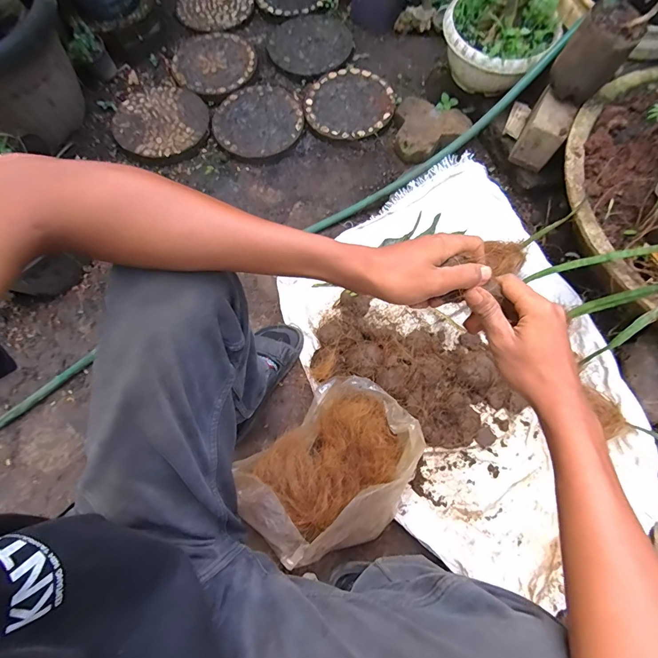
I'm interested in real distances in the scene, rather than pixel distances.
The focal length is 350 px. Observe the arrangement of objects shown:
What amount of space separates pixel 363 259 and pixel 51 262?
29.11 inches

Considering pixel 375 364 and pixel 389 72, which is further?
pixel 389 72

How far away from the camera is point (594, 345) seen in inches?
26.80

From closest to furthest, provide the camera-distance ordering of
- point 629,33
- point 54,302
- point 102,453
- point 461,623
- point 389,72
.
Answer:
point 461,623 < point 102,453 < point 629,33 < point 54,302 < point 389,72

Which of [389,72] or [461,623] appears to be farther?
[389,72]

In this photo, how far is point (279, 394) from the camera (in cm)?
75.3

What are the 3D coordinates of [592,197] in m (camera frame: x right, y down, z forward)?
(0.474, -0.236, 0.638)

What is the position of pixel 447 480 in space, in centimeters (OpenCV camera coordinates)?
(23.2, 29.8, 69.6)

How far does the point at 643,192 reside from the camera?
602mm

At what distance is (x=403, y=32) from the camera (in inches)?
41.53

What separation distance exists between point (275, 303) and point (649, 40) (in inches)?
37.73

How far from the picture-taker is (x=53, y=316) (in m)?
0.794

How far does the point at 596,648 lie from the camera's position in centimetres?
20.2

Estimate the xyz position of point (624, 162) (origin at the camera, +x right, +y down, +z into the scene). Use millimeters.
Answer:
(552, -311, 662)

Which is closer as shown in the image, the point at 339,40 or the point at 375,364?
the point at 375,364

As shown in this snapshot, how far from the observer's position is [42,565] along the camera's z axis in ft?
0.698

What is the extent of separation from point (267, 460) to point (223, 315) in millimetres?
390

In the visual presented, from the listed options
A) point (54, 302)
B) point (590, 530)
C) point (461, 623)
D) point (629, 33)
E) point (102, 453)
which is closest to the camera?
point (590, 530)

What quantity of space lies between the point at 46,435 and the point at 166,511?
0.522 meters

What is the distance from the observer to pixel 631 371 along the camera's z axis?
2.228ft

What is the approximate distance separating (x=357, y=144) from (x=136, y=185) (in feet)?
2.698

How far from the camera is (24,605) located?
20.4cm

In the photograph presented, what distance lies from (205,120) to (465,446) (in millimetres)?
1026
